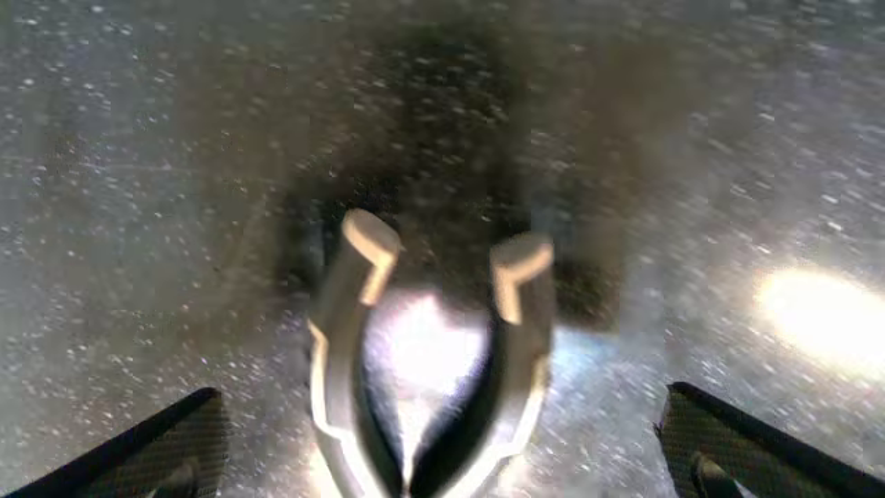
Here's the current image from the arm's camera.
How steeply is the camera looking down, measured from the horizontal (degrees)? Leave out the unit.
68
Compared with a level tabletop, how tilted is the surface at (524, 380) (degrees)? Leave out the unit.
9
